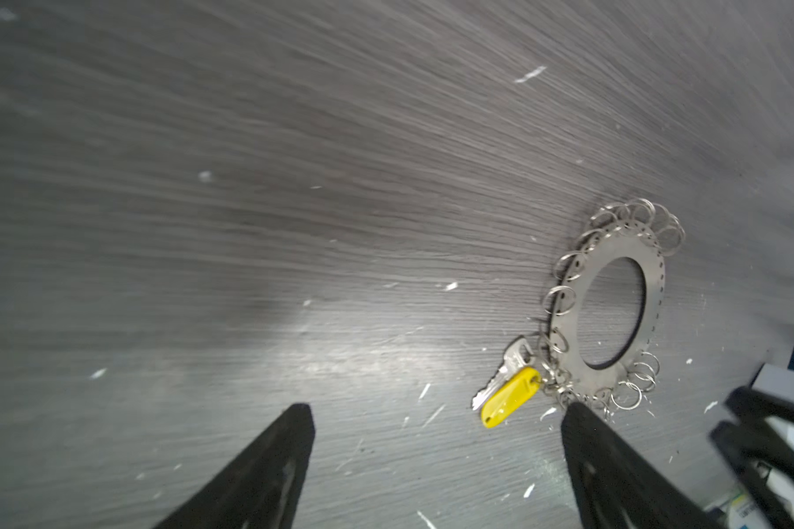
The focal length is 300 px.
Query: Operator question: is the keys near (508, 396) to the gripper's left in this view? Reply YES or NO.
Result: NO.
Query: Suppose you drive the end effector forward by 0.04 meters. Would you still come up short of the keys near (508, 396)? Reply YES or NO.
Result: YES.
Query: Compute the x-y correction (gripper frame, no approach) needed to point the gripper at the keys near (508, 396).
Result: 0.050 meters right; 0.076 meters down.
